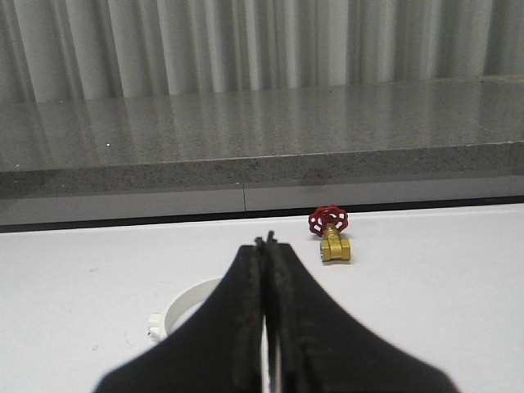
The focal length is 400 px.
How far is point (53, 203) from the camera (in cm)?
61.2
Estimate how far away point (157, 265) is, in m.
0.506
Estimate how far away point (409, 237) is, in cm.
52.4
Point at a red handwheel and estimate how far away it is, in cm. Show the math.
Pixel: (326, 214)
Edge pixels: (308, 223), (347, 217)
Size in pixels = sqrt((347 - 308)^2 + (223 - 217)^2) = 39 px
True size: about 5.1 cm
Distance from the camera = focal length * true size / size in pixels = 400 * 5.1 / 39 = 52.3 cm
